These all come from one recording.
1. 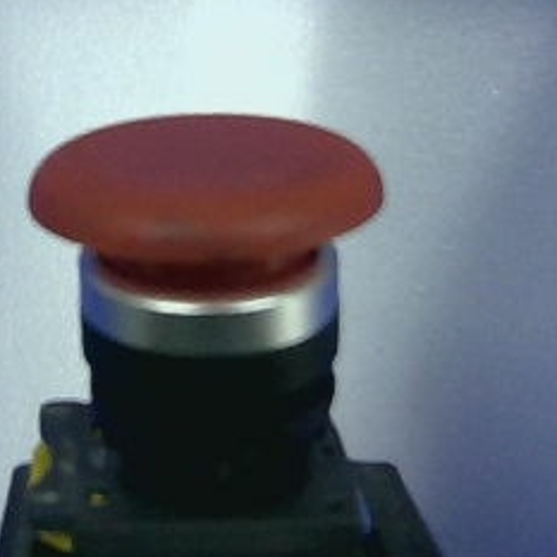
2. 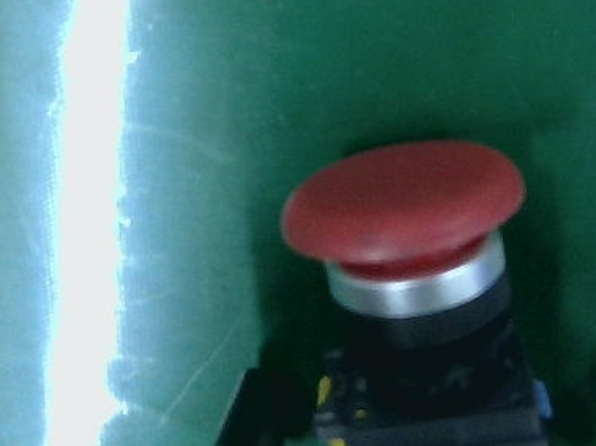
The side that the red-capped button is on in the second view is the right.
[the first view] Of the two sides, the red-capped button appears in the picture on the left.
